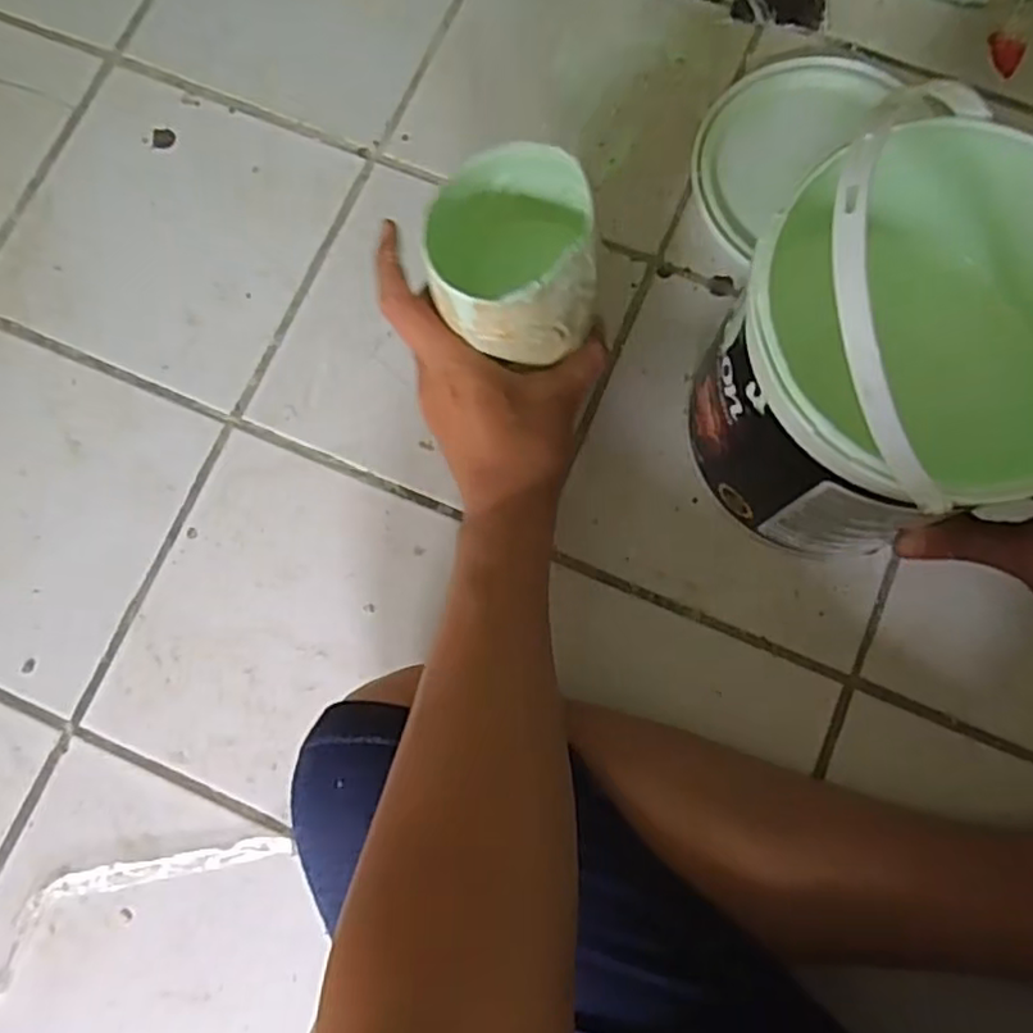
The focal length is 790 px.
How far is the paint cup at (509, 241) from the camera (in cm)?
41.0
